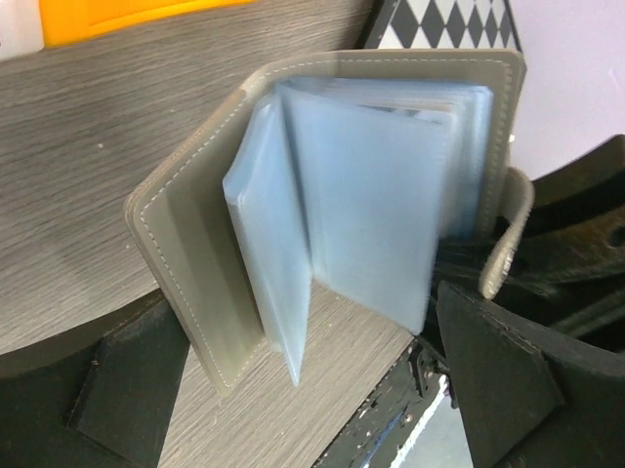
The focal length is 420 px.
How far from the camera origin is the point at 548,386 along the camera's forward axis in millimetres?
75

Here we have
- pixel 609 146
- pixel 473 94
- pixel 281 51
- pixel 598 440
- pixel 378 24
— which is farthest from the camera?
pixel 378 24

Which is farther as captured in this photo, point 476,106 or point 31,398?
point 476,106

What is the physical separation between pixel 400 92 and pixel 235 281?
0.082m

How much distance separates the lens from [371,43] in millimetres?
328

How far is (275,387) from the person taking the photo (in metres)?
0.321

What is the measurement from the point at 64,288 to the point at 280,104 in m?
0.144

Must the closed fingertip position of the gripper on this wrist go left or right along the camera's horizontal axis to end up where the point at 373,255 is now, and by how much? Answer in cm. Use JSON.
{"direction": "right", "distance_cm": 2.3}

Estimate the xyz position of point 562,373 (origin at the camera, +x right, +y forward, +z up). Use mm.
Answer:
(43, 71, -24)

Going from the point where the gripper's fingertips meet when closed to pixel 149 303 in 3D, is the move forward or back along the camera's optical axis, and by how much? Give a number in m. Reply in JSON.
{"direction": "back", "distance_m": 0.034}

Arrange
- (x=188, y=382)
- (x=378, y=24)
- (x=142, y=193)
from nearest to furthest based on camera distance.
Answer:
(x=142, y=193)
(x=188, y=382)
(x=378, y=24)

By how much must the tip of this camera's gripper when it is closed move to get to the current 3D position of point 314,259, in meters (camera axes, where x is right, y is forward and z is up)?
(0.000, 0.034, 0.007)

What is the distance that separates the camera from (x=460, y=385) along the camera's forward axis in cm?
12.2

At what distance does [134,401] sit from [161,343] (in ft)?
0.063

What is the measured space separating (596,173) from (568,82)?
1.804ft

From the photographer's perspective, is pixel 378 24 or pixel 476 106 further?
pixel 378 24

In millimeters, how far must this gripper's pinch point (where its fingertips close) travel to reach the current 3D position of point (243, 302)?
26

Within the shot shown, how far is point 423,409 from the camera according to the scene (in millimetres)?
513

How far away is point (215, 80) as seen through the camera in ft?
0.828

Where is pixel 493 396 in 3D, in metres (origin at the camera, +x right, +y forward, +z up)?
(0.043, 0.099, -0.039)

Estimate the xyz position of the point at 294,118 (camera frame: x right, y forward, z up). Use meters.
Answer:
(-0.006, 0.141, 0.039)

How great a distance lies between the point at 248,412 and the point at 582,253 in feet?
0.819

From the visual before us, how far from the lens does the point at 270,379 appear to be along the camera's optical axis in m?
0.316

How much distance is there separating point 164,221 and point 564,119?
0.672 meters

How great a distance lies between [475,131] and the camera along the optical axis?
13.1 centimetres

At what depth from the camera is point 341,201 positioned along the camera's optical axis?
0.154m

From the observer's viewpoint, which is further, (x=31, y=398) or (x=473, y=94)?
(x=473, y=94)
